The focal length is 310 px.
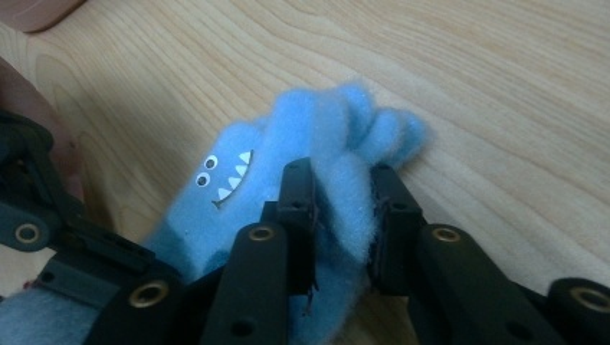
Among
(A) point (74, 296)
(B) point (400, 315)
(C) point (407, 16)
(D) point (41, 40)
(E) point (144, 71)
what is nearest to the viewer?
(A) point (74, 296)

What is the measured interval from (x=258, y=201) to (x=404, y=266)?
0.144 ft

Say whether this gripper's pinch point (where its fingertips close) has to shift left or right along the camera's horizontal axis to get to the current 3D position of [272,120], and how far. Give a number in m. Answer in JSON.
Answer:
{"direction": "left", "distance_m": 0.019}

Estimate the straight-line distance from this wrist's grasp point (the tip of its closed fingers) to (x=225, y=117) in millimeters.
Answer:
64

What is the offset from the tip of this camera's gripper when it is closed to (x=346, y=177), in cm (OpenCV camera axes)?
(0.2, -0.5, -2.7)

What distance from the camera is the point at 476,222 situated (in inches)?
3.97

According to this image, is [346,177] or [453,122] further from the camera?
[453,122]

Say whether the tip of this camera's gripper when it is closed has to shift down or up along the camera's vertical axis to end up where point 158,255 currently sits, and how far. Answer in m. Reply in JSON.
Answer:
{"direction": "down", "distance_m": 0.019}

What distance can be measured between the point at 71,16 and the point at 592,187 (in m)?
0.30

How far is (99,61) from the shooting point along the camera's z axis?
186mm

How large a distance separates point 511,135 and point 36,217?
0.476 feet

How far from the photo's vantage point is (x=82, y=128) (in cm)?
16.7

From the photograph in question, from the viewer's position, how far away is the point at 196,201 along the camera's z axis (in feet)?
0.33

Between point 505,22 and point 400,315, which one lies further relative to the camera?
point 505,22

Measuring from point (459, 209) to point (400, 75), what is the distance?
59 millimetres

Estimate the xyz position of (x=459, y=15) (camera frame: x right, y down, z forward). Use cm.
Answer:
(6.7, -6.8, 13.3)

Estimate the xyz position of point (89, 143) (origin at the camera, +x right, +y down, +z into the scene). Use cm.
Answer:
(-11.1, -1.5, 16.1)

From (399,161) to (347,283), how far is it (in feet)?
0.13

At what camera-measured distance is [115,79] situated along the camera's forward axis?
17.5 cm

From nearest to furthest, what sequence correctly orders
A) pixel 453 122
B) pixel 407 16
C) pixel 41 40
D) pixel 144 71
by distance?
pixel 453 122, pixel 407 16, pixel 144 71, pixel 41 40

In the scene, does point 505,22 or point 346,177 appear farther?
point 505,22

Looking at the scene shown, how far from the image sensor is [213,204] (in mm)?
98

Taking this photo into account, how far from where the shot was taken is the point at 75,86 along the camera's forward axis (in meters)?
0.18

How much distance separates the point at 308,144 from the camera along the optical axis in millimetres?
95

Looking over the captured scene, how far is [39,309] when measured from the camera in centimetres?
7.2

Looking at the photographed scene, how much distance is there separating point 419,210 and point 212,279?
0.157 ft

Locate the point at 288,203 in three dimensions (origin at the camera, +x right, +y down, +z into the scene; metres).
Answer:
(-0.004, 0.007, 0.074)
